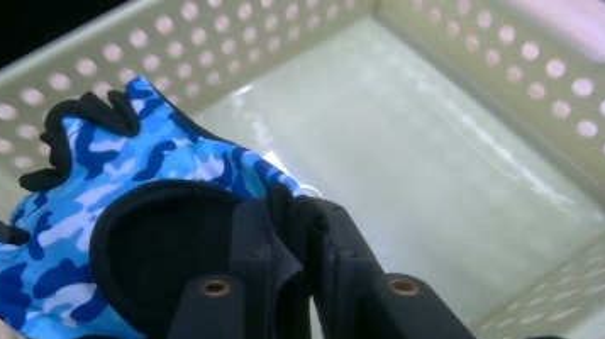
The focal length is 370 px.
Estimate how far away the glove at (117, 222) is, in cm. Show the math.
Real span ≈ 6.8 cm
Edges: (27, 337), (196, 125)
Apparent span = sqrt((196 - 27)^2 + (337 - 125)^2) = 271 px
Distance from the camera = focal length * real span / apparent span = 370 * 6.8 / 271 = 9.3 cm
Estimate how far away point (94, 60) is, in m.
0.188
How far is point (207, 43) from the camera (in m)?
0.215
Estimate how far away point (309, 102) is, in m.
0.238
